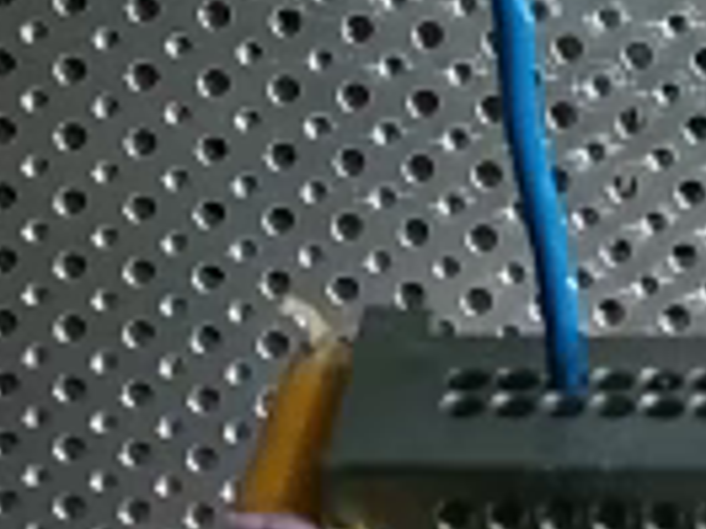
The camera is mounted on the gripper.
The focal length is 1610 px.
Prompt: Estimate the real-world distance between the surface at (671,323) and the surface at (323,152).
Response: About 11.6 cm.

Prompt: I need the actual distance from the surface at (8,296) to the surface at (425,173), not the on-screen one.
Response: About 12.9 cm.

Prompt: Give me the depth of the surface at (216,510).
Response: About 51.8 cm.

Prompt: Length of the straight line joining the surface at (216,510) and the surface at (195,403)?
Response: About 3.6 cm.

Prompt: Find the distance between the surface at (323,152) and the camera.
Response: About 47.0 cm.

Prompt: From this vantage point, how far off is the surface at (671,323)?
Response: About 48.1 cm.

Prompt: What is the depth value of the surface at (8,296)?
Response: About 50.0 cm.

